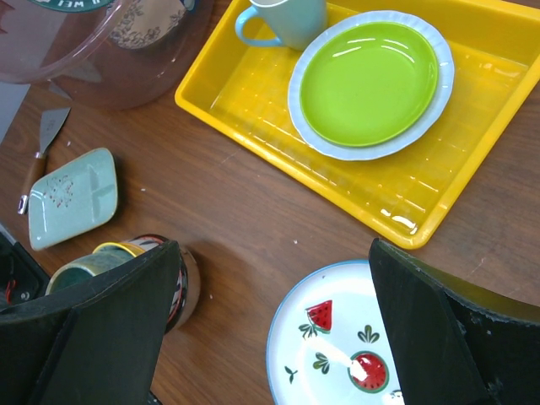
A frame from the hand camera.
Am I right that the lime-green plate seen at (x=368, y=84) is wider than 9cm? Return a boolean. true
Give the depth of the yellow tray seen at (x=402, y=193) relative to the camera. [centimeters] 37.0cm
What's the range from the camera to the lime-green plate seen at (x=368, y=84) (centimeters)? 37.6cm
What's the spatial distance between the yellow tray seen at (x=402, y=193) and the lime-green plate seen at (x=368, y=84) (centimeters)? 12.9cm
